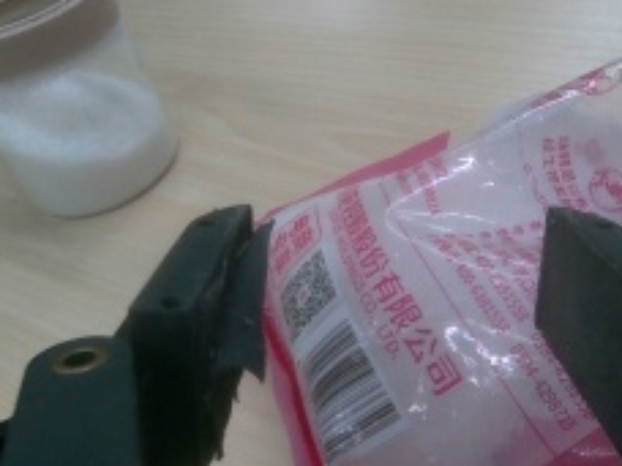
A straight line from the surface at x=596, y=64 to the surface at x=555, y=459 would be 23.4 cm long.
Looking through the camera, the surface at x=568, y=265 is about 8.8 cm away.
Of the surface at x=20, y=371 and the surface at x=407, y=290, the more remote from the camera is the surface at x=20, y=371.
